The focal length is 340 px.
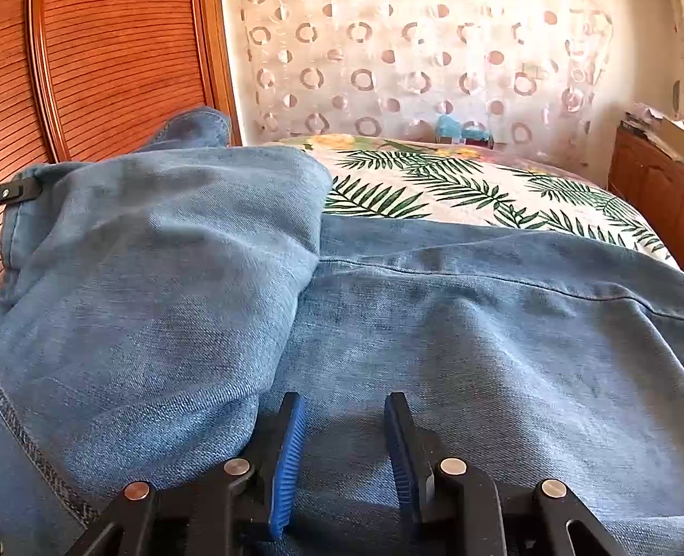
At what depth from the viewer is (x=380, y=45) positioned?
164.0 cm

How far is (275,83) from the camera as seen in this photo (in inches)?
76.90

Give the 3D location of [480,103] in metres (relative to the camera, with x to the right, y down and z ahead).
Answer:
(0.780, -1.017, 1.682)

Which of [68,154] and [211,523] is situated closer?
[211,523]

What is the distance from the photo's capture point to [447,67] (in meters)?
1.622

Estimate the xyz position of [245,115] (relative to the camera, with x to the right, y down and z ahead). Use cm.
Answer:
(-66.0, -114.4, 215.7)

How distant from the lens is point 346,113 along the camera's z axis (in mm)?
1963

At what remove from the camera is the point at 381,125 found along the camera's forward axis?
195.8cm

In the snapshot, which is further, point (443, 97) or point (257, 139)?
point (257, 139)

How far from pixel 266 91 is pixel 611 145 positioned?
2168 millimetres

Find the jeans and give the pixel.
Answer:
(456, 328)

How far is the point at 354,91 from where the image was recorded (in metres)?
1.862

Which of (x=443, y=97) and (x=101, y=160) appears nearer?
(x=101, y=160)

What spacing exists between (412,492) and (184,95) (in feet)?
4.398

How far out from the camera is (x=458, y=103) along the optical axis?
1728mm

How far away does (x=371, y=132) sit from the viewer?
2001 millimetres

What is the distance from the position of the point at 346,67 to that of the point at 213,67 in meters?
0.936

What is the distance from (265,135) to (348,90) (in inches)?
26.43
